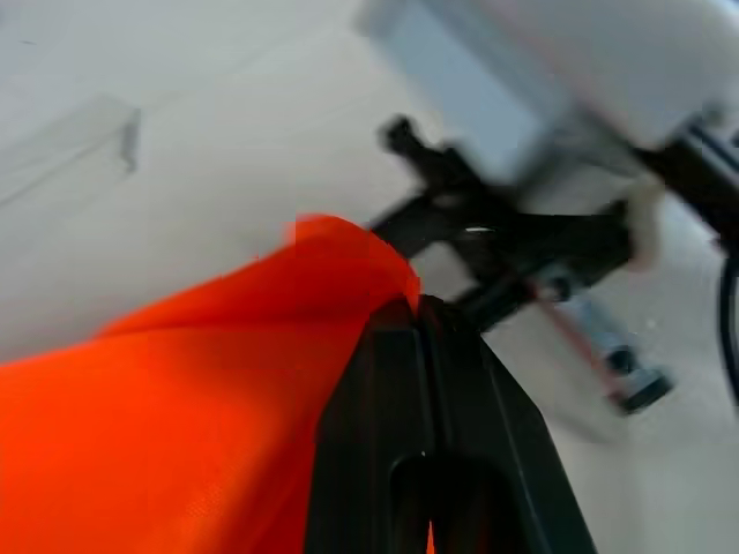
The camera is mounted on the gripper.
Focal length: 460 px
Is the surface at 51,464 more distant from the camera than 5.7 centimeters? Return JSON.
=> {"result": true}
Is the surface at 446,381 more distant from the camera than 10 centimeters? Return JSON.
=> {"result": false}
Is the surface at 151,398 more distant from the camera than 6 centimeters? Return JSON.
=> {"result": true}
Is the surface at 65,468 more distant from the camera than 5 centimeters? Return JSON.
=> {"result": true}
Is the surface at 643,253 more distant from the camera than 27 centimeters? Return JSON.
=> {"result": false}
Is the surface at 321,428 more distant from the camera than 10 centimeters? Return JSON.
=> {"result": false}
